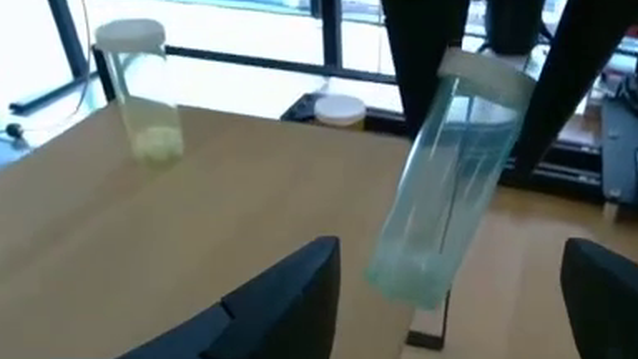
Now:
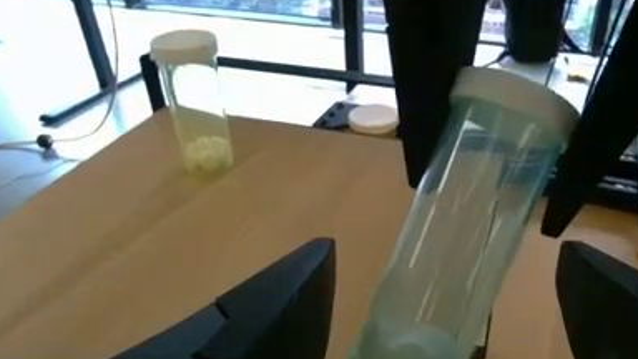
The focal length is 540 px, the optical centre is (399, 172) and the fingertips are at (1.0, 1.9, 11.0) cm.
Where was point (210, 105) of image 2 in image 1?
[161, 95]
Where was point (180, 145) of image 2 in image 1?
[128, 135]
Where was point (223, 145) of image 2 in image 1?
[174, 135]
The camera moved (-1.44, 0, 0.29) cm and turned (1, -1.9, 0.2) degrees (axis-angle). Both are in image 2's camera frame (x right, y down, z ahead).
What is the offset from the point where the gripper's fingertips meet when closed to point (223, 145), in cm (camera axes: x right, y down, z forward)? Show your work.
Match in image 1: (174, 135)
Lens distortion: small
Without the rotation = (174, 135) rotated by (-1, 1.9, -0.2) degrees = (195, 146)
Parallax in x = 195 - 223 = -28 px
Pixels from centre = 195 - 399 = -204 px
Depth = (focal length * move right - pixels from centre * move ahead) / parallax = (540 * (-1.44) - (-204) * 0.29) / (-28) = (-777.6 - (-59.16)) / (-28) = -718.44 / (-28) = 25.7 cm
Right of the camera = (x - centre x) * depth / focal length = (223 - 399) * 25.7 / 540 = -8.4 cm
Down from the camera = (y - centre y) * depth / focal length = (145 - 172) * 25.7 / 540 = -1.3 cm
From the fingertips = (right, down, depth) - fingertips = (-8.4, -1.3, 25.7) - (1.0, 1.9, 11.0) = (-9.4, -3.2, 14.7) cm
Would the fingertips close on that exact spot? no
